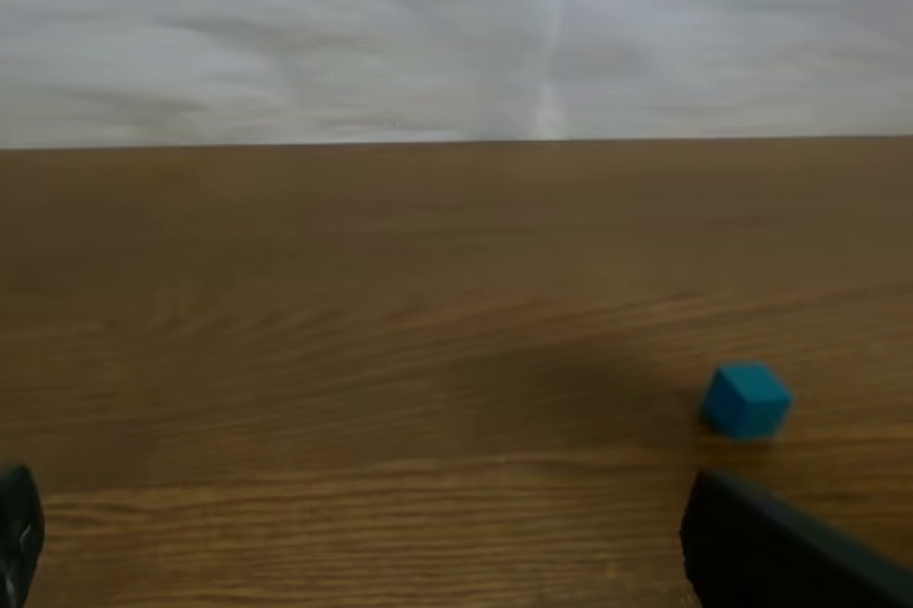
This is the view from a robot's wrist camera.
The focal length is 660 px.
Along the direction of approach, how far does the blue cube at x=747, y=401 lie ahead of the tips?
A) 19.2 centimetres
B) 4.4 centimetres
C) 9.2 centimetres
A
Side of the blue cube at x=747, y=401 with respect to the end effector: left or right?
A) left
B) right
B
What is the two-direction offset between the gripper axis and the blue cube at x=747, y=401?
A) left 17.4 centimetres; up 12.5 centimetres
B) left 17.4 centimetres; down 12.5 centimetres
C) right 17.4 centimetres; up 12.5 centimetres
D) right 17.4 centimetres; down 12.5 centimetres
D
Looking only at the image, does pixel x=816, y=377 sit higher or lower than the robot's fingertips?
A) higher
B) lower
A
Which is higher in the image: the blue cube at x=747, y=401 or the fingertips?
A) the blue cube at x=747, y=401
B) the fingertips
A
